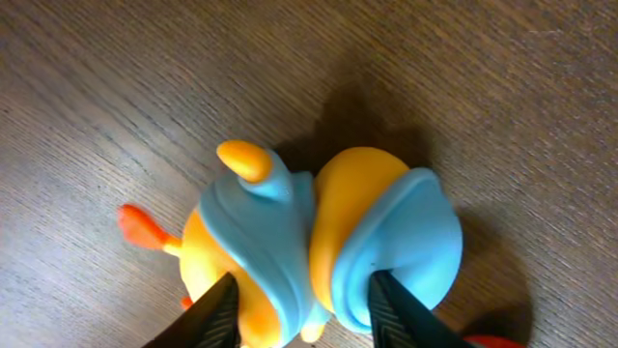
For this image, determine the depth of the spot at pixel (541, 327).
131 mm.

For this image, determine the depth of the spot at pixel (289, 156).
125 mm.

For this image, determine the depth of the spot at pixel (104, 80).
130 mm.

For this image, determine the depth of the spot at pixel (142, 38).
120 mm.

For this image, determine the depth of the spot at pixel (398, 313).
67 mm.

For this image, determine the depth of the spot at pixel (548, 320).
129 mm.

